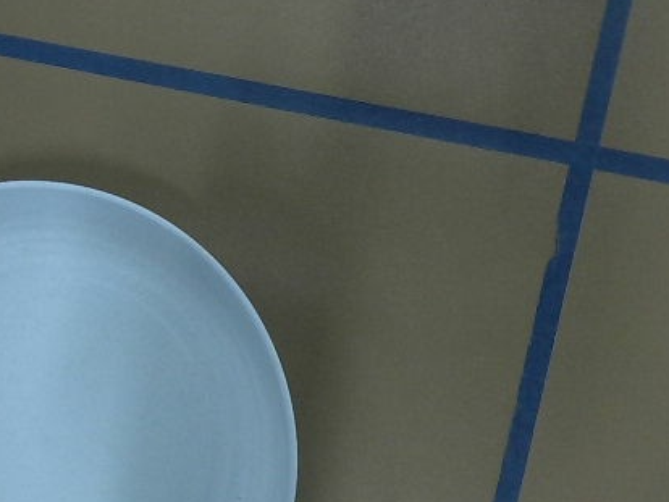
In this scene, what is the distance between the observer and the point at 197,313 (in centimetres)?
31.4

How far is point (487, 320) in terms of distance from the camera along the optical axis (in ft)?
1.064

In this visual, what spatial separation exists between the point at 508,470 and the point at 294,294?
4.63 inches

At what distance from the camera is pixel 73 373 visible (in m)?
0.322

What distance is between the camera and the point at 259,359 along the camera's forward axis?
303 millimetres

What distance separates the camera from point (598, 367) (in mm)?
323

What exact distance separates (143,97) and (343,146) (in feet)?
0.303

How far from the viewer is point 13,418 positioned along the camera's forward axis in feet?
1.051

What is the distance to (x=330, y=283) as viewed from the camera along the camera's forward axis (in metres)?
0.328

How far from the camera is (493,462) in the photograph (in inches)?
12.71

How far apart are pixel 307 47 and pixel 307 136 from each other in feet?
0.127

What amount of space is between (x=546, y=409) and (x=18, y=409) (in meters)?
0.230

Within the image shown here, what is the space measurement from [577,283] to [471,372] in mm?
58

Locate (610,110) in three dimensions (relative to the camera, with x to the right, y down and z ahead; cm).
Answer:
(11.4, -5.8, 32.5)

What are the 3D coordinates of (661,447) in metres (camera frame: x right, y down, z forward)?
(0.136, 0.082, 0.322)

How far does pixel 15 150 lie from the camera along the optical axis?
1.091 ft

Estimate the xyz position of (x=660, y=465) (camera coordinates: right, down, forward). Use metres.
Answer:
(0.135, 0.090, 0.322)
